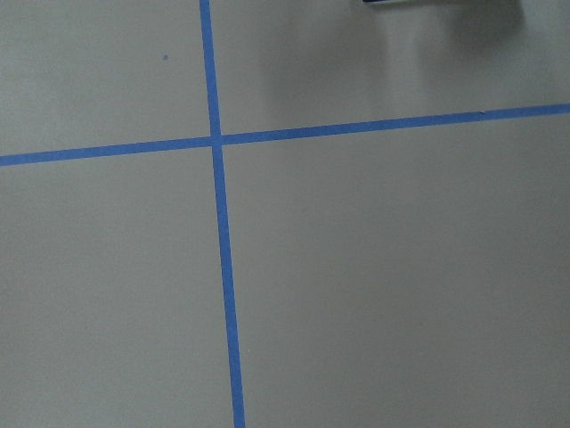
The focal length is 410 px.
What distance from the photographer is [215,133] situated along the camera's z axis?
41.4 cm

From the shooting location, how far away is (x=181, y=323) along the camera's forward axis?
392 mm

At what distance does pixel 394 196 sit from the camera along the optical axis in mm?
407

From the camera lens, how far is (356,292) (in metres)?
0.397

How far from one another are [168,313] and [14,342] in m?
0.148

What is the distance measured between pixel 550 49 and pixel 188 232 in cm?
41.5

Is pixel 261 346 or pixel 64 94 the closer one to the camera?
pixel 261 346

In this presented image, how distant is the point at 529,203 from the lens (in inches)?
16.04

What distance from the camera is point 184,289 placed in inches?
15.58

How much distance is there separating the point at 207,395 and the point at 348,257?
0.608 feet

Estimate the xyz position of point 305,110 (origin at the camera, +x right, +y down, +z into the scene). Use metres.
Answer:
(0.021, -0.106, 0.416)

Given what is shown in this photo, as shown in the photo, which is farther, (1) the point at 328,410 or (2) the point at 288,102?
(2) the point at 288,102

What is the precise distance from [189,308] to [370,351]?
0.578ft

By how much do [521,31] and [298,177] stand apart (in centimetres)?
27.9

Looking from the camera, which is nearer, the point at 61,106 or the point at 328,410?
the point at 328,410

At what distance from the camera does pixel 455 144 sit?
41.4cm

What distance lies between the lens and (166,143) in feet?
1.351

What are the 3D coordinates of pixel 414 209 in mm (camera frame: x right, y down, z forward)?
(127, -7, 406)

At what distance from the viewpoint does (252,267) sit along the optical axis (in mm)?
398

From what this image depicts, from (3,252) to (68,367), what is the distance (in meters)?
0.128

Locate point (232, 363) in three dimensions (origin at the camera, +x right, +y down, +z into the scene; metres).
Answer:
(-0.049, 0.139, 0.389)
